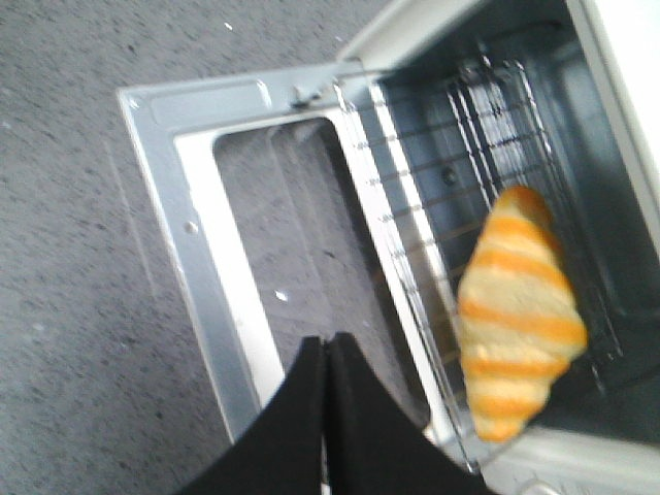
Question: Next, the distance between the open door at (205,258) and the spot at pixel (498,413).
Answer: 18.3 cm

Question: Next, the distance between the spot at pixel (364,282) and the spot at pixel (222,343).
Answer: 13.2 cm

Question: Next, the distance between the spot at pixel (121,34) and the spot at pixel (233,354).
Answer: 21.1 cm

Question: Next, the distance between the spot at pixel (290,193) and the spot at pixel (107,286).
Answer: 13.4 cm

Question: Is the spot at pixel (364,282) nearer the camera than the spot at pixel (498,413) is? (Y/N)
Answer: N

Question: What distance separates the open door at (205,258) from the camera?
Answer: 28.1 cm

